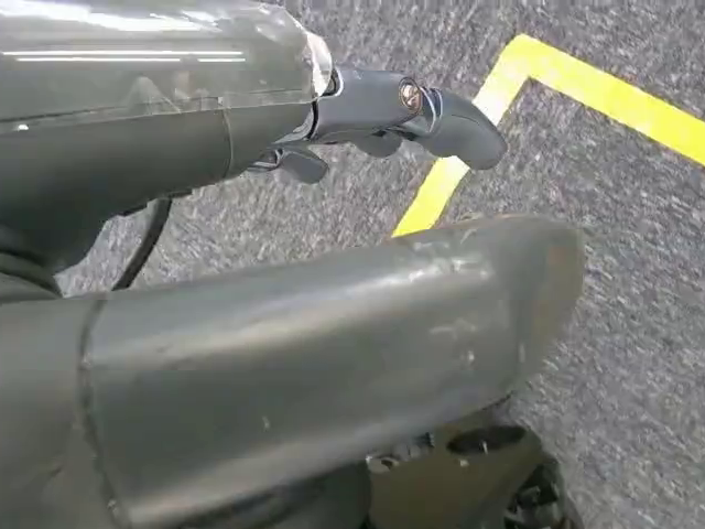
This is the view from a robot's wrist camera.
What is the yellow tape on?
The yellow tape is on the grey carpet.
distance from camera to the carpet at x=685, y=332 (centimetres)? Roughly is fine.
31 cm.
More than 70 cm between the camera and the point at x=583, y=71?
No.
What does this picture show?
It shows dark grey robot parts, including a mechanical hand, above a speckled grey carpet marked with yellow tape.
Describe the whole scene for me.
Glossy dark grey robot parts fill the left and lower middle of the view, with a mechanical hand reaching out near the top. Below them is a speckled grey carpet. A strip of yellow tape makes a corner on the floor towards the upper right.
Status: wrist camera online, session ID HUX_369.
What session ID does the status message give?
The session ID is HUX_369.
